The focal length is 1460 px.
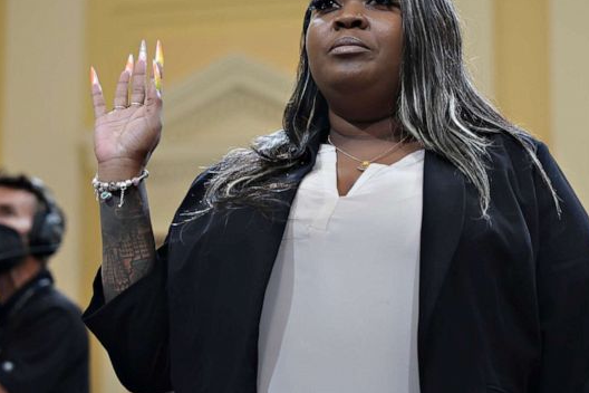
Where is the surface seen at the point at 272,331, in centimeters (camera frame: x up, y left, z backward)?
(-18, 3, -193)

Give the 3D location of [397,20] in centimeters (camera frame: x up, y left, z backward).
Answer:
(24, -14, -201)

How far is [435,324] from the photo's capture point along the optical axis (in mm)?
1847

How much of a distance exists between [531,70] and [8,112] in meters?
3.49

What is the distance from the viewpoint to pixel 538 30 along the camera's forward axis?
913cm

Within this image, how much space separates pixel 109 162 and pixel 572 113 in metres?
7.14

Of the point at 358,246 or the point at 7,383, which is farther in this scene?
the point at 7,383

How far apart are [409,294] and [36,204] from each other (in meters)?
2.59

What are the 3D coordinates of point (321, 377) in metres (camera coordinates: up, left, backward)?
(-0.23, -0.04, -1.87)

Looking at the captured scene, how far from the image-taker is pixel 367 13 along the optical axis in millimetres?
2009

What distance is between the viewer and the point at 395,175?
77.5 inches

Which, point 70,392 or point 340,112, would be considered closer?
point 340,112

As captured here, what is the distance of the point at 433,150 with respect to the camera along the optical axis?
6.49 ft

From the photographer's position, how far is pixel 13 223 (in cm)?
423

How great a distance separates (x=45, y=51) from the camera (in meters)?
9.84

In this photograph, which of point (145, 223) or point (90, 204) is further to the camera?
point (90, 204)

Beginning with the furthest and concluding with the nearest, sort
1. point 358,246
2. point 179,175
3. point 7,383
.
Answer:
point 179,175
point 7,383
point 358,246

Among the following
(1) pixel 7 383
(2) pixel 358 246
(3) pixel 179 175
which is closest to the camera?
(2) pixel 358 246

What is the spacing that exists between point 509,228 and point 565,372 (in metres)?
0.20

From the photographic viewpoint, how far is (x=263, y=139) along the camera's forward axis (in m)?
2.15

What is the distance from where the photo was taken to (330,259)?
192 centimetres

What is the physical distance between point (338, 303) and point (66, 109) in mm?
8010

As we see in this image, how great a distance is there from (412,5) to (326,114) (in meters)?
0.24
